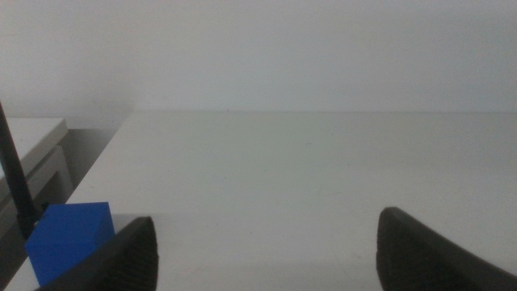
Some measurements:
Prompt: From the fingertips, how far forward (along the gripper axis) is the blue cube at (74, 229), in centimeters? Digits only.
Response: 15.8

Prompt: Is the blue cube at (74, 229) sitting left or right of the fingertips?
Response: left

